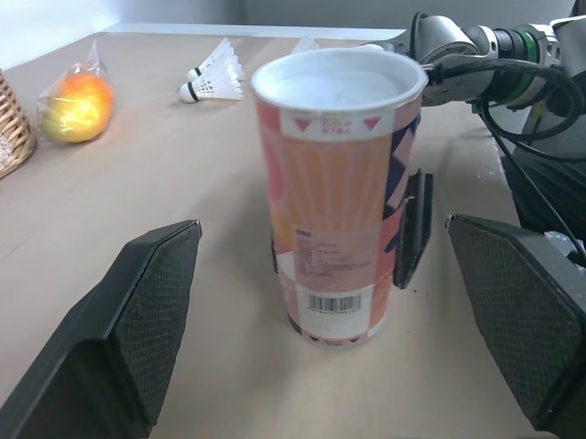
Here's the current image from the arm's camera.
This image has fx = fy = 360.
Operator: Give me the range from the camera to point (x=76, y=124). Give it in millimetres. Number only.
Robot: 383
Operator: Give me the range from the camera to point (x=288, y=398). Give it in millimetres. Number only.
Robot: 180
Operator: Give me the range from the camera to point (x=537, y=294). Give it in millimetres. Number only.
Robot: 65
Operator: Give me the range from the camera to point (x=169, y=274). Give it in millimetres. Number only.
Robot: 78
